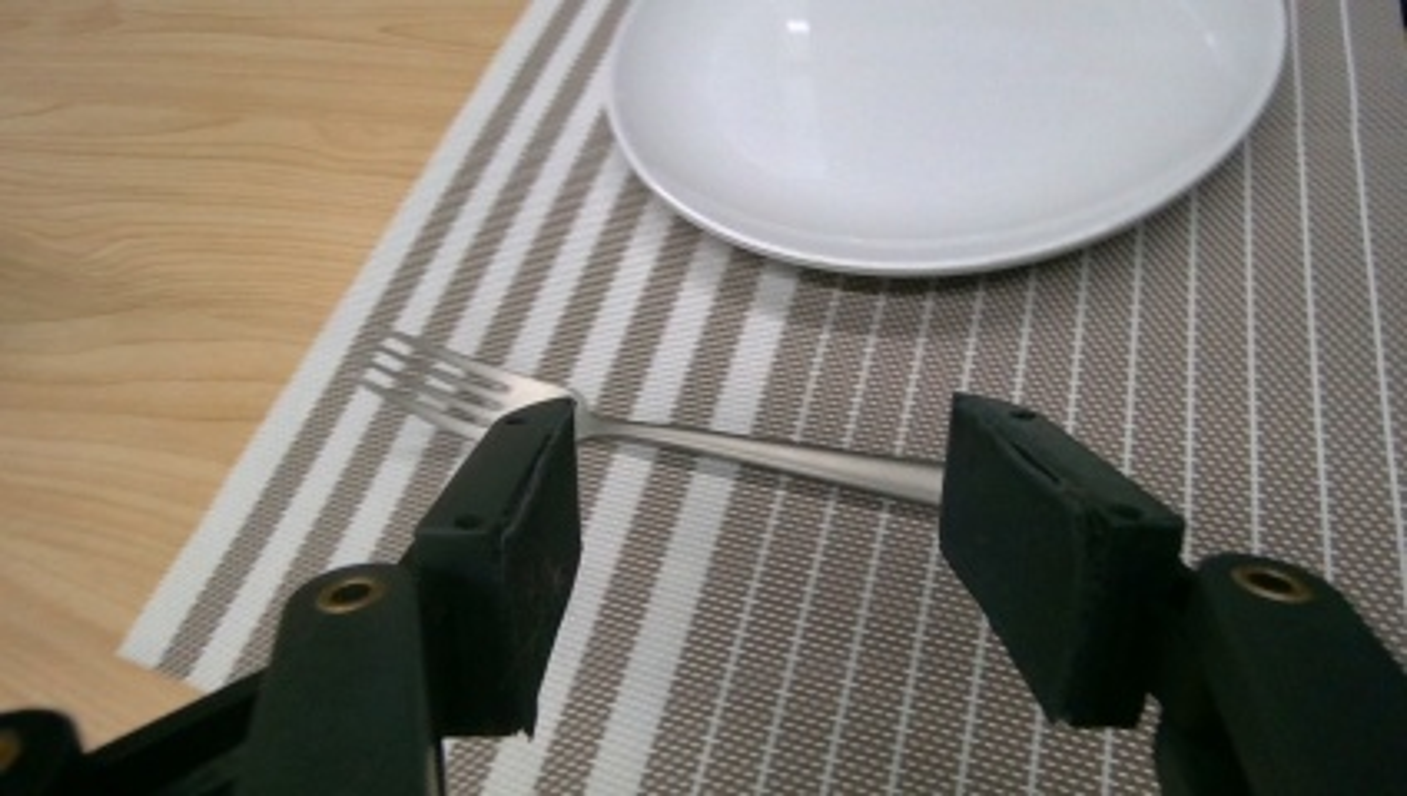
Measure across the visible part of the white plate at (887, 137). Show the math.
Actual span ≈ 17.1 cm
Edges: (618, 137), (1239, 137)
Span in pixels = 1239 - 618 = 621 px
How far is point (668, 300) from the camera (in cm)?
21.8
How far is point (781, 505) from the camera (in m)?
0.180
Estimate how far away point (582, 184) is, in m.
0.250
